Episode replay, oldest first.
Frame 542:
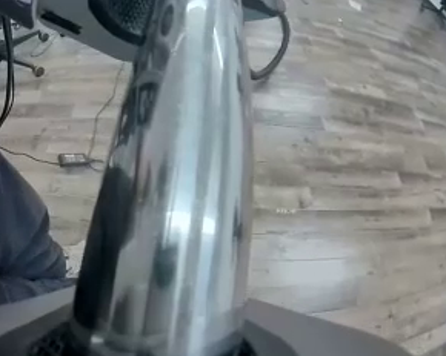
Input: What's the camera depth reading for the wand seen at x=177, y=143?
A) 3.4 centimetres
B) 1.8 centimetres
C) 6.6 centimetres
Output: C
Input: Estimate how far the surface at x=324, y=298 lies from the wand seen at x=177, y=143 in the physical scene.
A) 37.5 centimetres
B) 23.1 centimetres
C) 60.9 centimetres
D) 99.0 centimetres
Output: D
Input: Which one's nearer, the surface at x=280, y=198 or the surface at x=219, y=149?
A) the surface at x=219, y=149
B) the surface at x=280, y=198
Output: A
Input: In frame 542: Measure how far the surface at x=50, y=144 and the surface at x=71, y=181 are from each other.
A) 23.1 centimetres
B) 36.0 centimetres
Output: A
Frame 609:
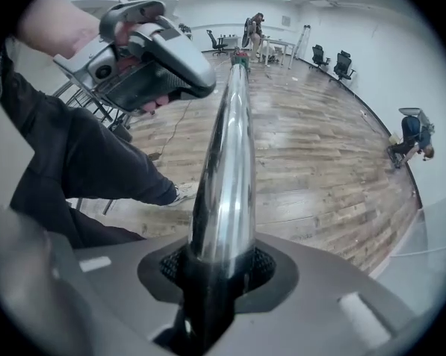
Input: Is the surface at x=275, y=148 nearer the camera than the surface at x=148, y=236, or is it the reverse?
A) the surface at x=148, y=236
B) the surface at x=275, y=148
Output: A
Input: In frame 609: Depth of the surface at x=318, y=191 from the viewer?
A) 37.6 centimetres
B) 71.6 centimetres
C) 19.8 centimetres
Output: B
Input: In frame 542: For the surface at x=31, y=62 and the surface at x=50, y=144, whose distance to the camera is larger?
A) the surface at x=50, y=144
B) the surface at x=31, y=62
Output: B
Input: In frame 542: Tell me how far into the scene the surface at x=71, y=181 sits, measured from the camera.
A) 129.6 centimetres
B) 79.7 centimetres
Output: B
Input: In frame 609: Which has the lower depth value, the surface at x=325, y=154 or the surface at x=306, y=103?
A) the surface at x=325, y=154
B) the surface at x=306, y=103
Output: A
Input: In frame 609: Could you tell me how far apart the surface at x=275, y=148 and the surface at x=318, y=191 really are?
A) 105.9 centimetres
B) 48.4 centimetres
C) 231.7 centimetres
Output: B
